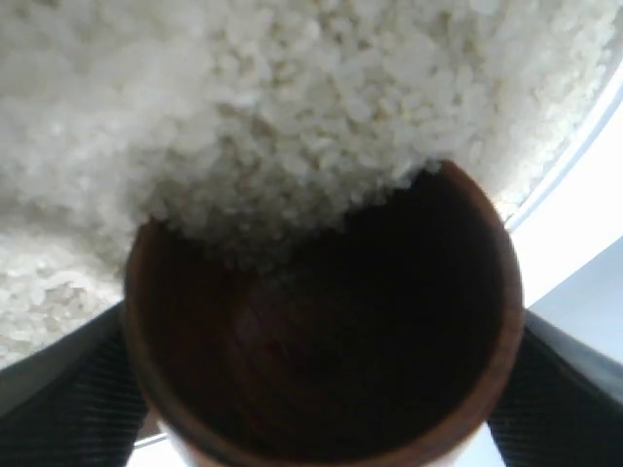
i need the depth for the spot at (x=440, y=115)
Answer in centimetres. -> 9.4 centimeters
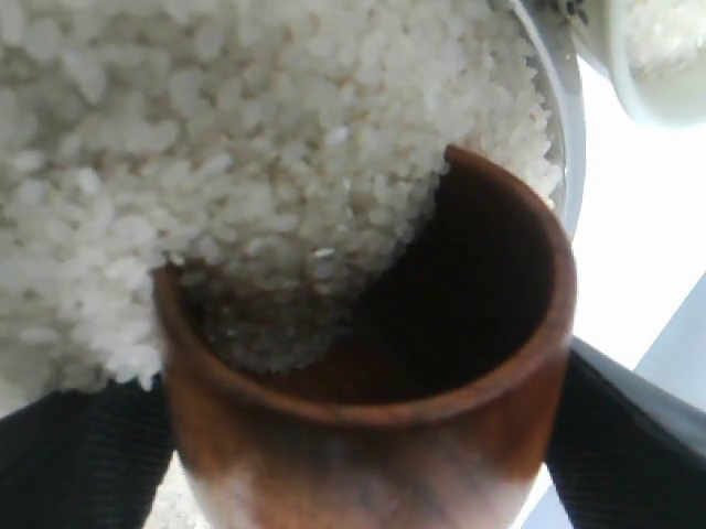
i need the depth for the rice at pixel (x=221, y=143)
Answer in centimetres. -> 7.8 centimeters
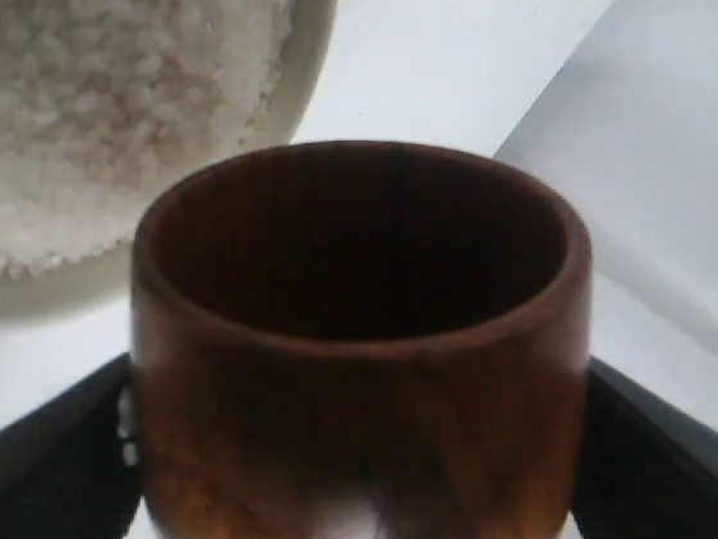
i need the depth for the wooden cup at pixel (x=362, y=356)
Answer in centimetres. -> 6.8 centimeters
